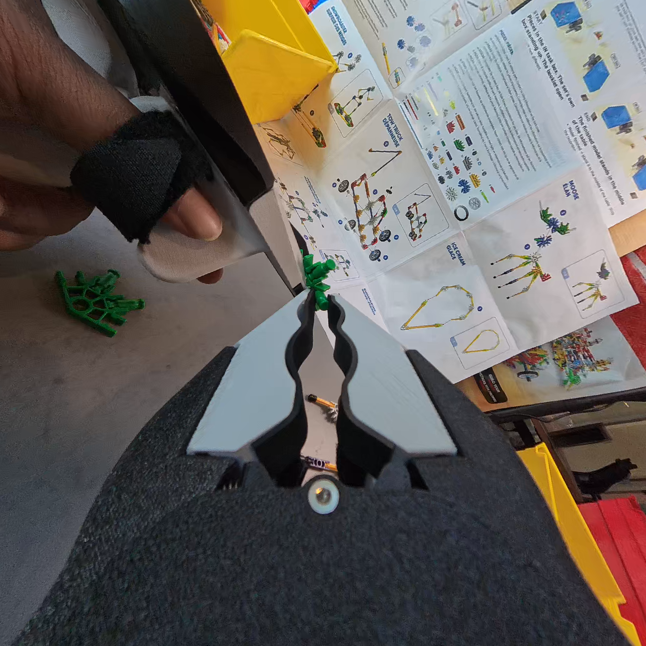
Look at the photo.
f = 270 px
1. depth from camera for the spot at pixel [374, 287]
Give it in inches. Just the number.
15.8
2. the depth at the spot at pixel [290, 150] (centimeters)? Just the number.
39.1
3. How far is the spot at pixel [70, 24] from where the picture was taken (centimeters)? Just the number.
7.4
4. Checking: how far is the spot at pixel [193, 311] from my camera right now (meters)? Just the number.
0.179
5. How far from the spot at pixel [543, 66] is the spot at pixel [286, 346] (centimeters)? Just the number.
47.9
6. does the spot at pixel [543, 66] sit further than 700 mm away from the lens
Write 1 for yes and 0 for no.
0
